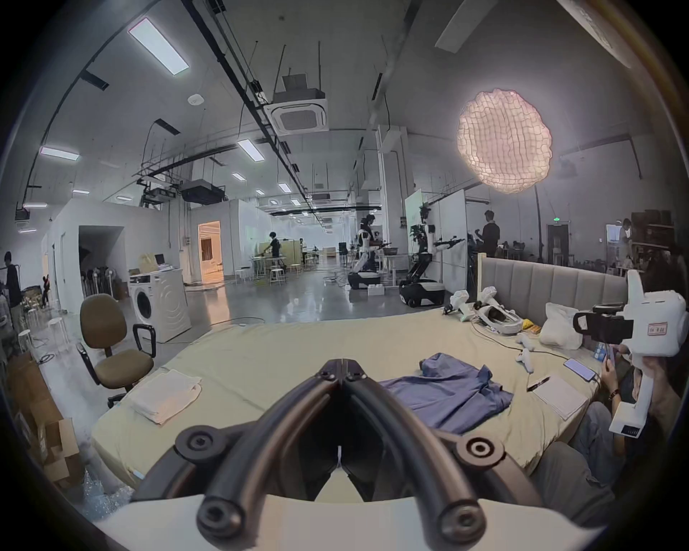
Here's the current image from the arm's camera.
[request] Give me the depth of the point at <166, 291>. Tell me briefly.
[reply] 1.83m, roughly.
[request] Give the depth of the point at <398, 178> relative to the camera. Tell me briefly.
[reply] 5.92m or so.
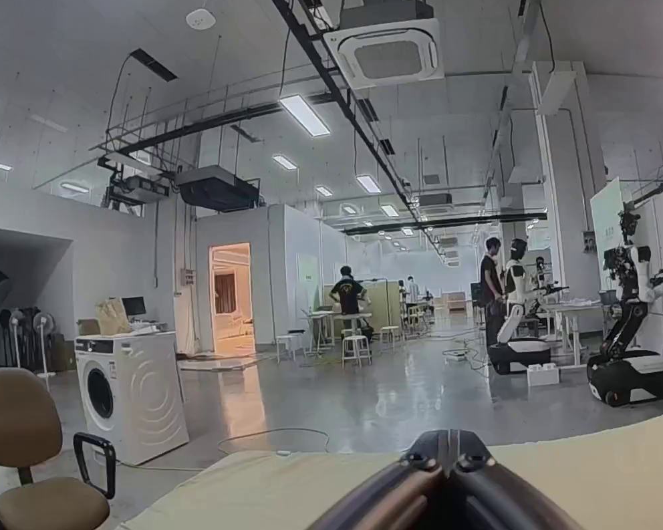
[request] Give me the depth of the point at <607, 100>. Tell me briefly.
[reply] 5.54m, roughly.
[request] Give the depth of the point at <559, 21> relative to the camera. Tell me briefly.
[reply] 4.35m or so.
